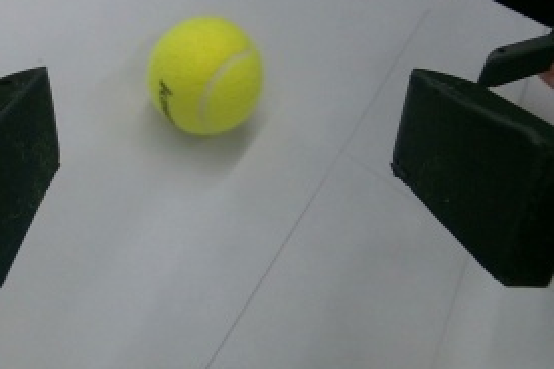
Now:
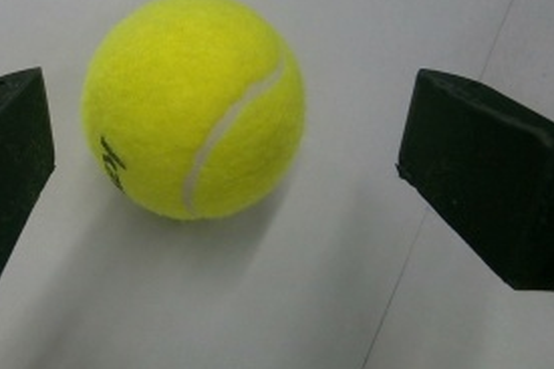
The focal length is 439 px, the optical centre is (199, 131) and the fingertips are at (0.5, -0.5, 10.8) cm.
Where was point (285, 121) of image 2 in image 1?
[250, 75]
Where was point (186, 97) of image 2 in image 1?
[203, 57]
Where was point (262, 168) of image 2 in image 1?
[241, 96]
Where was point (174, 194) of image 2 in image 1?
[195, 107]
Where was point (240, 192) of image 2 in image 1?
[230, 108]
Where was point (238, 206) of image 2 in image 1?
[229, 122]
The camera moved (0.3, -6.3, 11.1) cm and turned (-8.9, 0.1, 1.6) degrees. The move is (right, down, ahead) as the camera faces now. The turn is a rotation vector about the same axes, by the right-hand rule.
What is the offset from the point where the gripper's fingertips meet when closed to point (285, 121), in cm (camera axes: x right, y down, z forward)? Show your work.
In image 1: (250, 75)
Lens distortion: small
With the camera's turn undone = (250, 75) rotated by (8.9, -0.1, -1.6) degrees = (248, 2)
Shift in y = 2 - 121 = -119 px
Pixels from centre = 2 - 131 = -129 px
Depth = (focal length × move down - pixels from centre × move ahead) / shift = (439 × (-6.3) - (-129) × 11.1) / (-119) = (-2765.7 - (-1431.9)) / (-119) = -1333.8 / (-119) = 11.2 cm
Right of the camera = (x - centre x) × depth / focal length = (285 - 199) × 11.2 / 439 = 2.2 cm
Down from the camera = (y - centre y) × depth / focal length = (121 - 131) × 11.2 / 439 = -0.3 cm
From the fingertips = (right, down, depth) - fingertips = (2.2, -0.3, 11.2) - (0.5, -0.5, 10.8) = (1.7, 0.2, 0.4) cm
If I closed now, would that point be between the fingertips? yes
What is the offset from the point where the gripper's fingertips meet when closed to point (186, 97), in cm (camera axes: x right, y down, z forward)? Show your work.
In image 1: (203, 57)
Lens distortion: small
With the camera's turn undone = (203, 57) rotated by (8.9, -0.1, -1.6) degrees = (199, -16)
Shift in y = -16 - 97 = -113 px
Pixels from centre = -16 - 131 = -147 px
Depth = (focal length × move down - pixels from centre × move ahead) / shift = (439 × (-6.3) - (-147) × 11.1) / (-113) = (-2765.7 - (-1631.7)) / (-113) = -1134 / (-113) = 10.0 cm
Right of the camera = (x - centre x) × depth / focal length = (186 - 199) × 10.0 / 439 = -0.3 cm
Down from the camera = (y - centre y) × depth / focal length = (97 - 131) × 10.0 / 439 = -0.8 cm
From the fingertips = (right, down, depth) - fingertips = (-0.3, -0.8, 10.0) - (0.5, -0.5, 10.8) = (-0.8, -0.3, -0.8) cm
If I closed now, would that point be between the fingertips? yes
